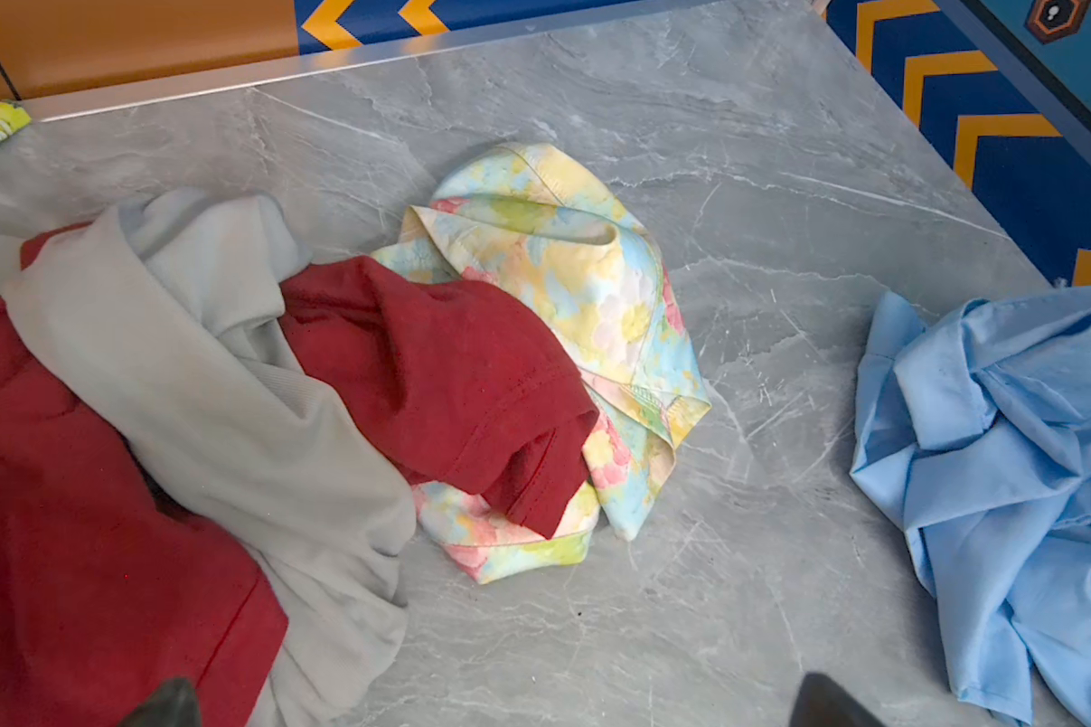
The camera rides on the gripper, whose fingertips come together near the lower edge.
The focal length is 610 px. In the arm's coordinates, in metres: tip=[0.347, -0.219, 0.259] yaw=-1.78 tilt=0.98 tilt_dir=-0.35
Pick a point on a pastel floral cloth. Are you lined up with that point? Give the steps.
Pastel floral cloth: at (583, 302)
Where the gripper would land, going straight down: (400, 717)
Error right in the picture ~ 0.078 m
Error up in the picture ~ 0.178 m
Picture right, in the arm's axes = (cos(yaw), sin(yaw)) = (cos(-1.78), sin(-1.78)) = (-0.208, -0.978)
Picture up, in the arm's axes = (-sin(yaw), cos(yaw)) = (0.978, -0.208)
Move = error right * picture right + error up * picture up = 0.078 * (-0.208, -0.978) + 0.178 * (0.978, -0.208) = (0.158, -0.113) m
New position = tip + move = (0.347, -0.219) + (0.158, -0.113) = (0.505, -0.332) m
Distance to move = sqrt(0.158**2 + (-0.113)**2) = 0.194 m
Lined up (within 0.02 m)? 0.194 >= 0.02, so no
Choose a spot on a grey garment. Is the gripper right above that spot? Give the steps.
Grey garment: at (217, 396)
Where the gripper would land, going straight down: (400, 717)
Error right in the picture ~ -0.083 m
Error up in the picture ~ 0.103 m
Picture right, in the arm's axes = (cos(yaw), sin(yaw)) = (cos(-1.78), sin(-1.78)) = (-0.208, -0.978)
Picture up, in the arm's axes = (-sin(yaw), cos(yaw)) = (0.978, -0.208)
Move = error right * picture right + error up * picture up = -0.083 * (-0.208, -0.978) + 0.103 * (0.978, -0.208) = (0.118, 0.060) m
New position = tip + move = (0.347, -0.219) + (0.118, 0.060) = (0.465, -0.159) m
Distance to move = sqrt(0.118**2 + 0.060**2) = 0.132 m
Lined up (within 0.02 m)? 0.132 >= 0.02, so no
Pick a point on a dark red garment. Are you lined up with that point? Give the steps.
Dark red garment: at (76, 535)
Where the gripper would land, going straight down: (400, 717)
Error right in the picture ~ -0.122 m
Error up in the picture ~ 0.055 m
Picture right, in the arm's axes = (cos(yaw), sin(yaw)) = (cos(-1.78), sin(-1.78)) = (-0.208, -0.978)
Picture up, in the arm's axes = (-sin(yaw), cos(yaw)) = (0.978, -0.208)
Move = error right * picture right + error up * picture up = -0.122 * (-0.208, -0.978) + 0.055 * (0.978, -0.208) = (0.079, 0.108) m
New position = tip + move = (0.347, -0.219) + (0.079, 0.108) = (0.426, -0.111) m
Distance to move = sqrt(0.079**2 + 0.108**2) = 0.134 m
Lined up (within 0.02 m)? 0.134 >= 0.02, so no
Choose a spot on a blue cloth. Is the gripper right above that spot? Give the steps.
Blue cloth: at (1090, 472)
Where the gripper would land, going straight down: (400, 717)
Error right in the picture ~ 0.395 m
Error up in the picture ~ 0.114 m
Picture right, in the arm's axes = (cos(yaw), sin(yaw)) = (cos(-1.78), sin(-1.78)) = (-0.208, -0.978)
Picture up, in the arm's axes = (-sin(yaw), cos(yaw)) = (0.978, -0.208)
Move = error right * picture right + error up * picture up = 0.395 * (-0.208, -0.978) + 0.114 * (0.978, -0.208) = (0.029, -0.410) m
New position = tip + move = (0.347, -0.219) + (0.029, -0.410) = (0.376, -0.629) m
Distance to move = sqrt(0.029**2 + (-0.410)**2) = 0.411 m
Lined up (within 0.02 m)? 0.411 >= 0.02, so no
